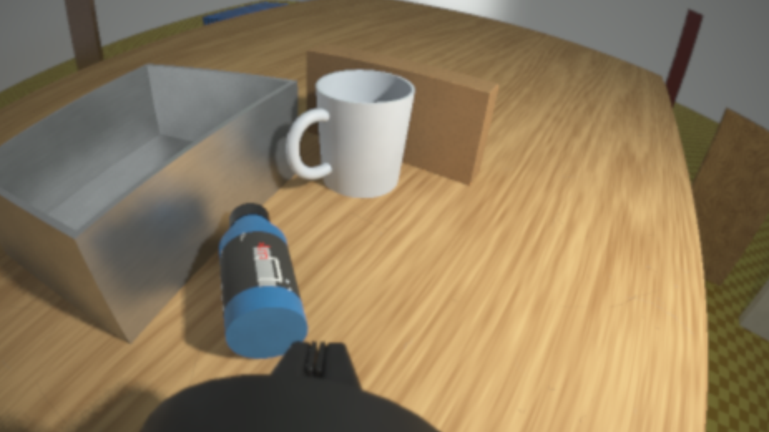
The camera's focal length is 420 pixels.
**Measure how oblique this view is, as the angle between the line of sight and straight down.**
53 degrees

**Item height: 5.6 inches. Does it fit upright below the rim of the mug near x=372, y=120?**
no

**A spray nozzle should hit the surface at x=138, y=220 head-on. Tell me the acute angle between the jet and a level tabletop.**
0 degrees

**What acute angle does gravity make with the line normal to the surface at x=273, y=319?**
90 degrees

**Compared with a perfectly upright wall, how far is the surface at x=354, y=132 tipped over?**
3 degrees

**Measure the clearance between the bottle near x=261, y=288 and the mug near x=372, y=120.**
1.9 inches

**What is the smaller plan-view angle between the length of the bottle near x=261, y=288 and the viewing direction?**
22 degrees

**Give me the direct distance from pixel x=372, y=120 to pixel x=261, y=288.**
6.3 inches

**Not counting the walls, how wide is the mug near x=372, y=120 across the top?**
3.0 inches

